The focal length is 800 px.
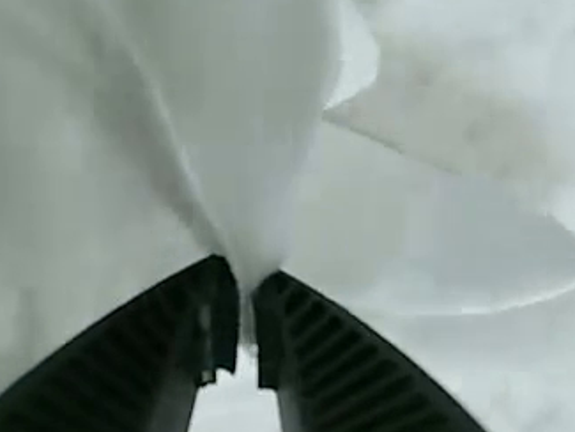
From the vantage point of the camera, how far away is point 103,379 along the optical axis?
4.09 inches

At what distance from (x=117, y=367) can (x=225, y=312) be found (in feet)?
0.090

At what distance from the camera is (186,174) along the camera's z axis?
17.8 cm

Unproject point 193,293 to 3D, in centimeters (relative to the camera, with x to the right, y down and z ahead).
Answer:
(-1.5, 1.2, 12.6)

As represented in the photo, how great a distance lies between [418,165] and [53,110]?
0.083 metres

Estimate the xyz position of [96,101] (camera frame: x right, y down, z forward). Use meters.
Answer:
(-0.042, -0.025, 0.174)

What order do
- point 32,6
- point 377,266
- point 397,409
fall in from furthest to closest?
point 377,266 > point 32,6 > point 397,409

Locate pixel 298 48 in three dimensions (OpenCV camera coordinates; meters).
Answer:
(0.002, -0.035, 0.166)

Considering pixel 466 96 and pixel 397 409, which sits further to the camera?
pixel 466 96

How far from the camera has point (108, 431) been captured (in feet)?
0.312

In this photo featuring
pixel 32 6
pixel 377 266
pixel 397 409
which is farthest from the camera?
pixel 377 266

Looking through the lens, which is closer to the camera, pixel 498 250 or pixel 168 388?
pixel 168 388

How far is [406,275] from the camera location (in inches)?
7.42

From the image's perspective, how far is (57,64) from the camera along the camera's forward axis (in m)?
0.170

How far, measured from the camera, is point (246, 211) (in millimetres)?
180

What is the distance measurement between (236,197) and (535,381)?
0.095 meters

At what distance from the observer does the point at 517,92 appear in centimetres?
17.7

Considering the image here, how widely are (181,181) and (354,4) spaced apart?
0.055 metres

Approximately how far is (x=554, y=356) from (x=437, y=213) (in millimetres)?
55

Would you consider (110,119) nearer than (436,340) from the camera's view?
Yes

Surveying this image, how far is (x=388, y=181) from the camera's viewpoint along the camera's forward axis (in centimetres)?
18.1

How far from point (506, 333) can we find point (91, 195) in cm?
10.8

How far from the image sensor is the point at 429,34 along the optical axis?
0.562 feet
